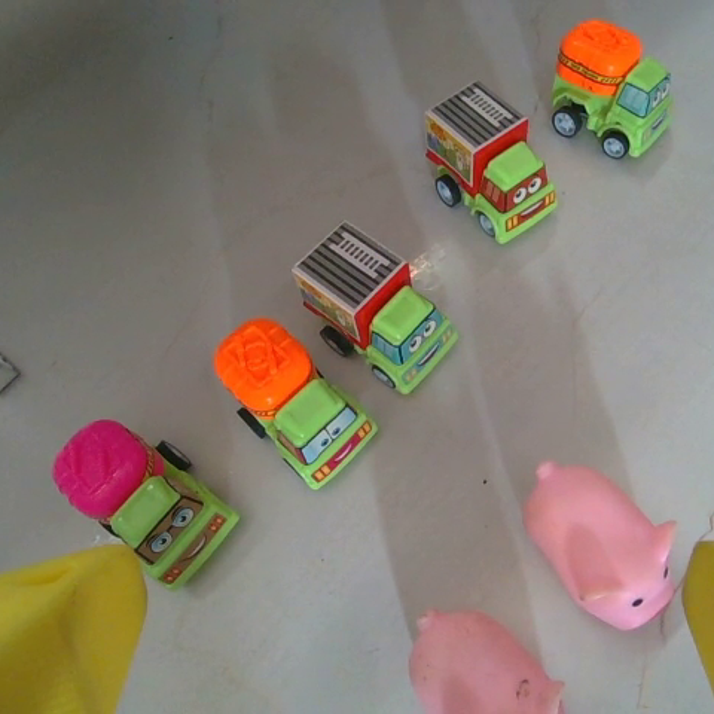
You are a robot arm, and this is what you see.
Versus the orange-topped truck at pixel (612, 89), is the pink pig toy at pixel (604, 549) closer or farther in camera depth?
A) farther B) closer
B
With the orange-topped truck as the fixed target, is the pink pig toy moved down or up in the image?
A) down B) up
B
In which direction, left or right, would the orange-topped truck need to slide to be horizontally centred in this wrist-camera image?
A) right B) left
B
Quick check: is the pink pig toy less than 1 cm wide?
A) Yes B) No
B
Is the orange-topped truck slimmer than 9 cm?
A) Yes B) No
A
Would the pink pig toy need to be nudged right or left to be horizontally centred in the image?
A) left B) right
A
